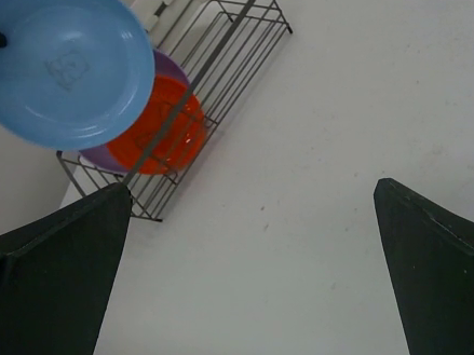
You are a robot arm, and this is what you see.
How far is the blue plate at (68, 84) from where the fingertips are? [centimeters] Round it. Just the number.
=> 44
